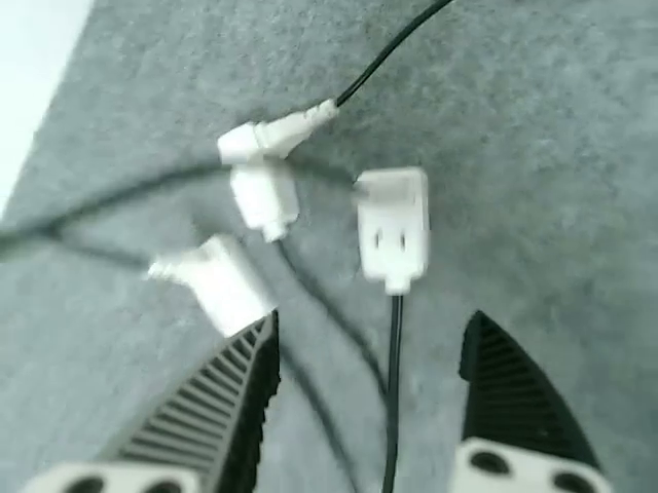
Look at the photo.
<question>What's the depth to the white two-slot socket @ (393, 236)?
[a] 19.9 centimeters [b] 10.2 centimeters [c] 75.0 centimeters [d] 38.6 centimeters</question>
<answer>a</answer>
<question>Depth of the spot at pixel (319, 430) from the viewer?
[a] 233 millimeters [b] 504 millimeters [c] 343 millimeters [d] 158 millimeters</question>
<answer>a</answer>
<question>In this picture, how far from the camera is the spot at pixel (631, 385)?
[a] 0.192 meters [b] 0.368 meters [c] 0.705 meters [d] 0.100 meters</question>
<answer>a</answer>
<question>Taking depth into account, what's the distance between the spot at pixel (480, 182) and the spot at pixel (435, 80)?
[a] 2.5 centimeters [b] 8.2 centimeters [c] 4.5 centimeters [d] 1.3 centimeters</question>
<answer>c</answer>
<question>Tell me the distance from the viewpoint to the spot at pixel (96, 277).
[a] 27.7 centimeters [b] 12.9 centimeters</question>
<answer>a</answer>
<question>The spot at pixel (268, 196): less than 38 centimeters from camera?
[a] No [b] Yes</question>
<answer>b</answer>
